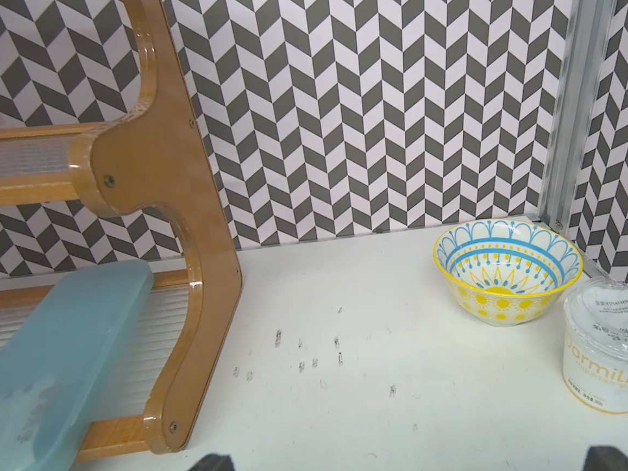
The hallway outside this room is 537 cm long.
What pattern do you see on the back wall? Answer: Dark grey and white chevrons
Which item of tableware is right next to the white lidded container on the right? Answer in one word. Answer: Bowl
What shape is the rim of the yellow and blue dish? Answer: Its rim is round.
which one is more distant the cup near column 622, row 347 or the bowl near column 509, row 269 Answer: Looks like the bowl.
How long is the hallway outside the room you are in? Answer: The hallway is 537 cm long.
